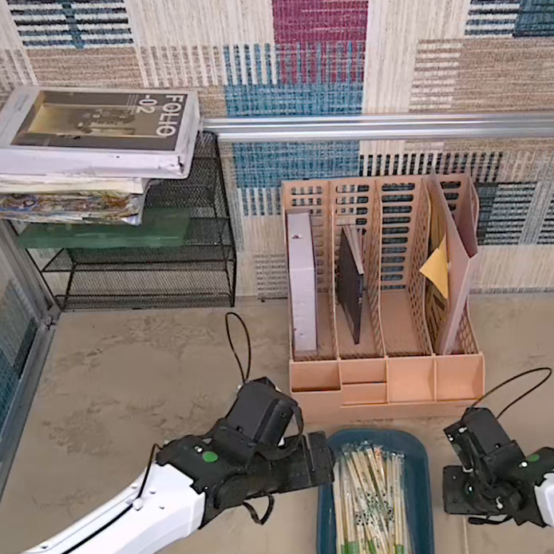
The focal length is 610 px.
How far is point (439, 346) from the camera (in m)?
1.032
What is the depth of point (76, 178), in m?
0.837
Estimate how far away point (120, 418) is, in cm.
106.6
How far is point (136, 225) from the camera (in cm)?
83.6
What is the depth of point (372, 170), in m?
1.058
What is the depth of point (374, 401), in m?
1.033
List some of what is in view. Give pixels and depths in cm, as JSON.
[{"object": "stack of colourful magazines", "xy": [53, 201], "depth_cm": 84.0}, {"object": "yellow paper in organizer", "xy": [436, 268], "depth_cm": 90.8}, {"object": "black wire mesh shelf", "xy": [192, 274], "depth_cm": 122.7}, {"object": "pink desktop file organizer", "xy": [382, 298], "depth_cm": 124.7}, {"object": "green folder on shelf", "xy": [157, 227], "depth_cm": 102.5}, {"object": "black notebook in organizer", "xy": [350, 270], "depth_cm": 104.4}]
